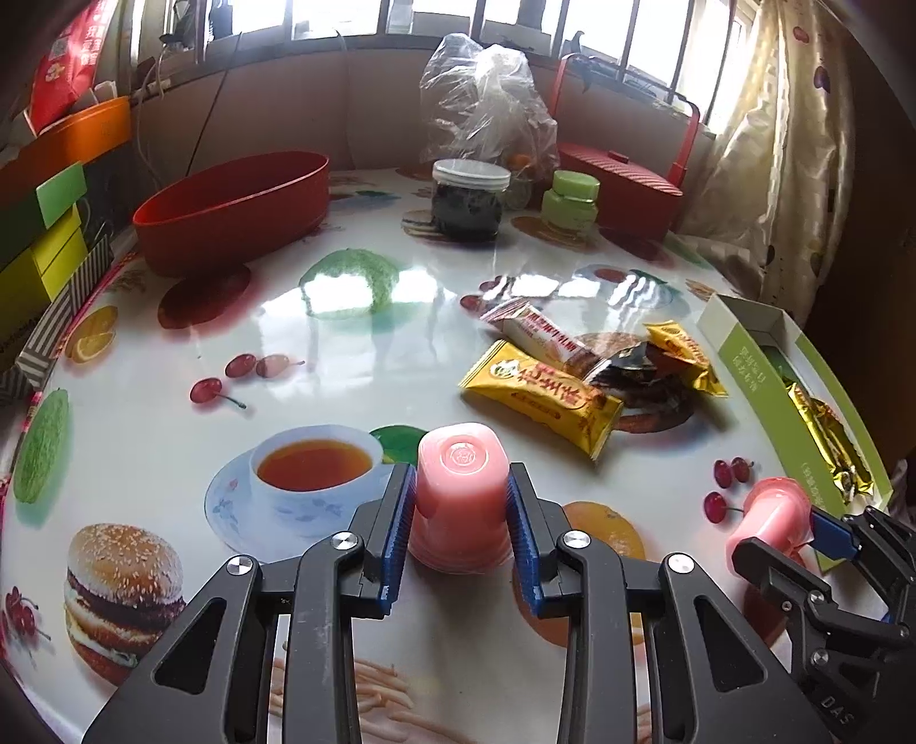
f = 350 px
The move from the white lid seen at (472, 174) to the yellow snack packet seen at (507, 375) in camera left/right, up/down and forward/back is 0.4 in to the right, 6.8 in down and 3.5 in back.
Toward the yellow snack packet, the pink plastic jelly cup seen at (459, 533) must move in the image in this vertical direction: up.
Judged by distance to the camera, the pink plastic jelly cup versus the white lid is closer.
